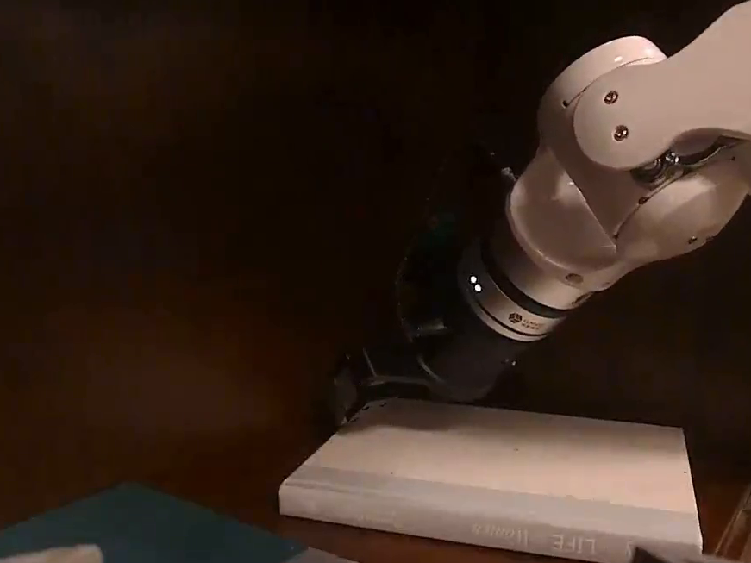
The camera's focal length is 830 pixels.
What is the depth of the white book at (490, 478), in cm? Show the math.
Actual size ~ 23.7 cm
Edges: (310, 458), (696, 501)
Size in pixels = sqrt((696 - 310)**2 + (501 - 458)**2) = 388 px
Depth = focal length * actual size / size in pixels = 830 * 23.7 / 388 = 50.7 cm
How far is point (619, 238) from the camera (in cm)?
42.2
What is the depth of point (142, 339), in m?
0.465
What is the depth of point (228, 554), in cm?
39.0
